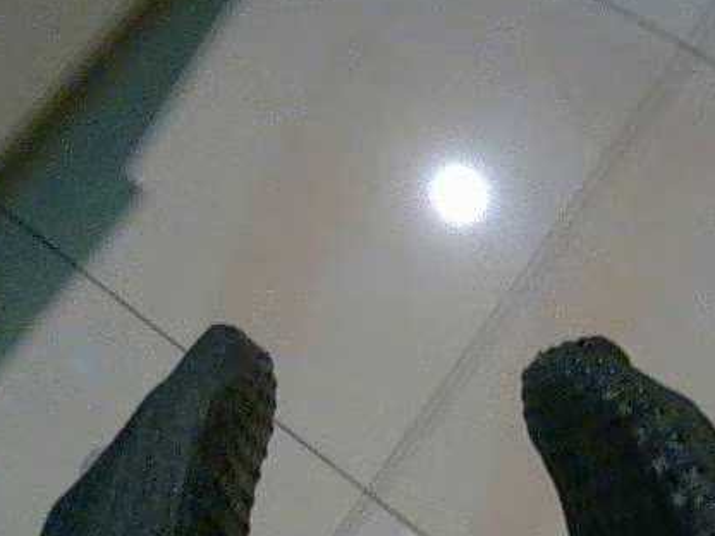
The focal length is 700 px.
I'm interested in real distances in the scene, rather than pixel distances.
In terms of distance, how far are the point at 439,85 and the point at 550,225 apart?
20.2cm

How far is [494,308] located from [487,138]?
0.617ft

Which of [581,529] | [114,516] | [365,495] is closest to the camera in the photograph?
[114,516]

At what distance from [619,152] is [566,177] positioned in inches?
2.50

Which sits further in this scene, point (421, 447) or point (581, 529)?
point (421, 447)

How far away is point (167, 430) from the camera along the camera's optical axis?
0.243ft

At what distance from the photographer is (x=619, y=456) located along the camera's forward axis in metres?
0.076

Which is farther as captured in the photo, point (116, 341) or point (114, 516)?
point (116, 341)

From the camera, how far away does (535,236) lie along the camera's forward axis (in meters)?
0.721

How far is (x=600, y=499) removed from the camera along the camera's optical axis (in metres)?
0.081

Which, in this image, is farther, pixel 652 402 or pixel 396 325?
pixel 396 325

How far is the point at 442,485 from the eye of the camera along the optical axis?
0.654 metres

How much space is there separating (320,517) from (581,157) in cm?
45.8

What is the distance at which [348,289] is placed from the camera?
719 millimetres

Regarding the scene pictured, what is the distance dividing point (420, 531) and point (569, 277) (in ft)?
0.962

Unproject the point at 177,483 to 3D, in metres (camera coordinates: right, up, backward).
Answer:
(-0.018, -0.021, -0.067)

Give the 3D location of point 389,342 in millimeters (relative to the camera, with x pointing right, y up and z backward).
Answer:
(32, -76, -698)

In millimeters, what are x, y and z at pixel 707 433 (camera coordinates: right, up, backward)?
(37, -18, -73)

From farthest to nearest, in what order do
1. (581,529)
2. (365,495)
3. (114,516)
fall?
1. (365,495)
2. (581,529)
3. (114,516)

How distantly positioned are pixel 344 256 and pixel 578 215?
0.808 ft

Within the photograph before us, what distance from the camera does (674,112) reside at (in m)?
0.747

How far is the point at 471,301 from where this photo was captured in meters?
0.706

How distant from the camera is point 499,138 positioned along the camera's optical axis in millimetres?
756
